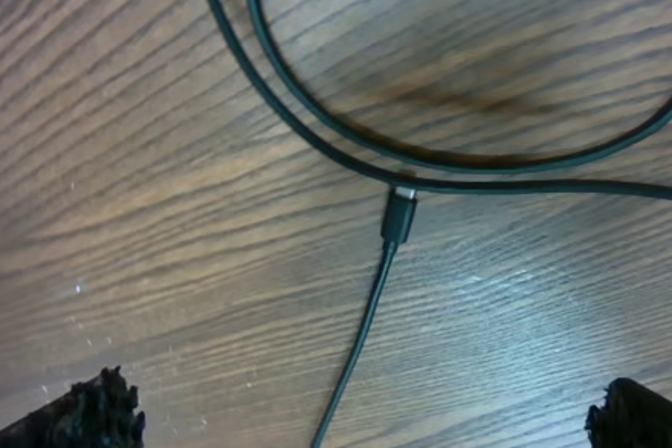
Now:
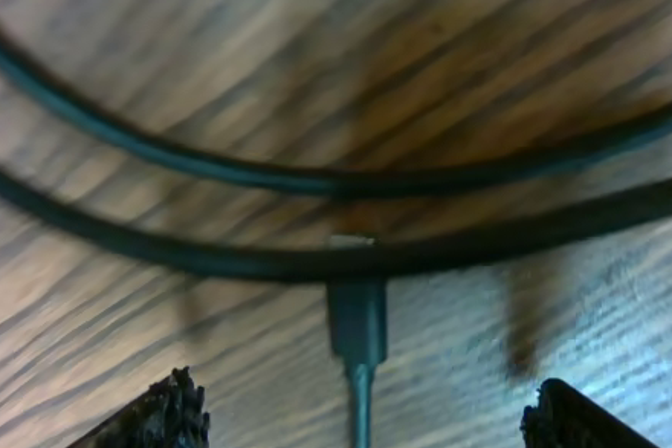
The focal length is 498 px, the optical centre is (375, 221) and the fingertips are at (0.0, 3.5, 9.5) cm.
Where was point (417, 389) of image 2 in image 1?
[412, 265]
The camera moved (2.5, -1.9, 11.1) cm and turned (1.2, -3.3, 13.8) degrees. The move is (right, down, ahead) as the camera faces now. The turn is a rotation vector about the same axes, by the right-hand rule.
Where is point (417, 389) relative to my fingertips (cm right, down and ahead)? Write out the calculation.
Same point in image 1: (412, 265)
Lens distortion: small
Without the rotation = (412, 265) rotated by (-1.2, 3.3, -13.8) degrees = (452, 262)
Disparity in y = 262 − 389 = -127 px
Pixels from centre = 262 − 221 = 41 px
Depth = (focal length × move down − pixels from centre × move ahead) ÷ disparity = (498 × (-1.9) − 41 × 11.1) ÷ (-127) = (-946.2 − 455.1) ÷ (-127) = -1401.3 ÷ (-127) = 11.0 cm
Right of the camera = (x − centre x) × depth ÷ focal length = (417 − 375) × 11.0 ÷ 498 = 0.9 cm
Down from the camera = (y − centre y) × depth ÷ focal length = (389 − 221) × 11.0 ÷ 498 = 3.7 cm
From the fingertips = (right, down, depth) − fingertips = (0.9, 3.7, 11.0) − (0.0, 3.5, 9.5) = (0.9, 0.2, 1.5) cm
Between the fingers? maybe
